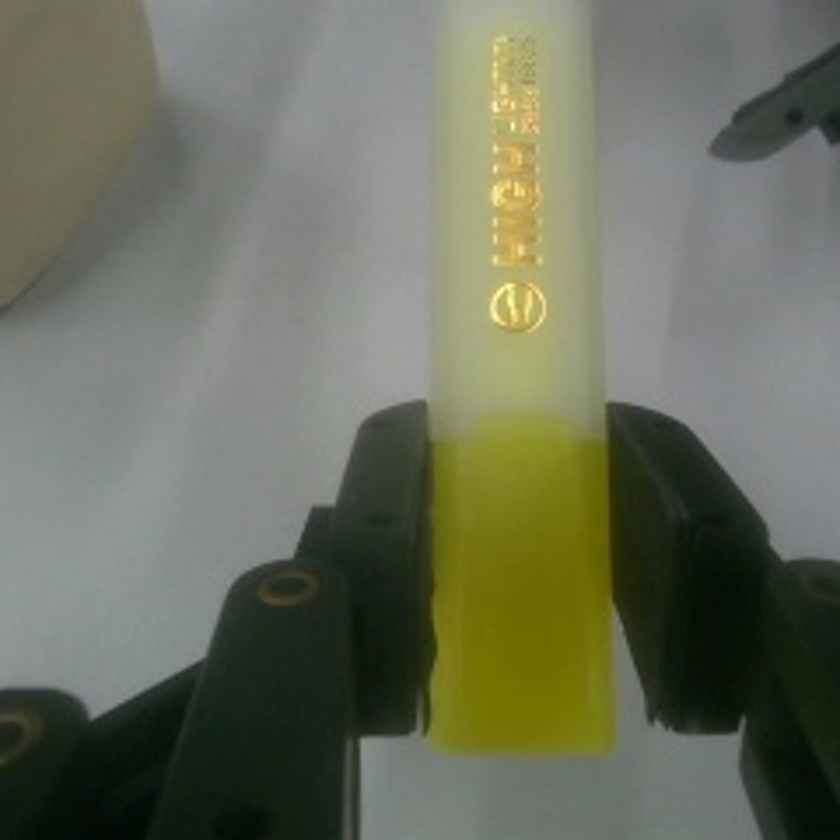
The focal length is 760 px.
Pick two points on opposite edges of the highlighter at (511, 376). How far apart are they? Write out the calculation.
True span ≈ 2.0 cm
Endpoints: (432, 376), (603, 376)
Apparent span = 603 − 432 = 171 px
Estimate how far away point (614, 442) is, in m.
0.09
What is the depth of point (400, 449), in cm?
8.7
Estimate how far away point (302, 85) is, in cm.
19.2
